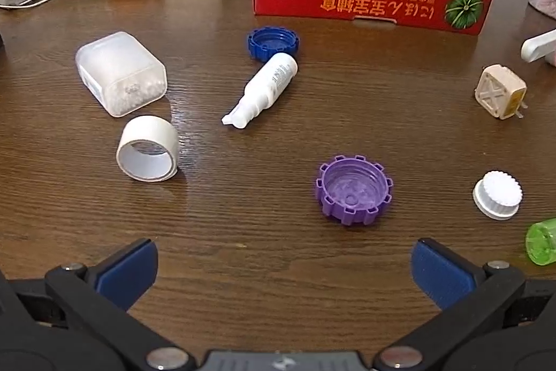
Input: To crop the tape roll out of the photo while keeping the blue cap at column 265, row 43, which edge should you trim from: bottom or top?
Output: bottom
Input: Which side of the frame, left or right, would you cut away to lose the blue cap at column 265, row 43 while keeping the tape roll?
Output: right
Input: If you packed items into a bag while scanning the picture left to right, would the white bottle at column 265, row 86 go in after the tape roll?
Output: yes
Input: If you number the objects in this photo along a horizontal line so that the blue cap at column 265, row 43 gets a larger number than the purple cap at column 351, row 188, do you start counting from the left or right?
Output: right
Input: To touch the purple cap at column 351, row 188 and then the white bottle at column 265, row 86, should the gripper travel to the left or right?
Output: left
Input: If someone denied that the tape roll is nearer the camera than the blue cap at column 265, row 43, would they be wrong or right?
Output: wrong
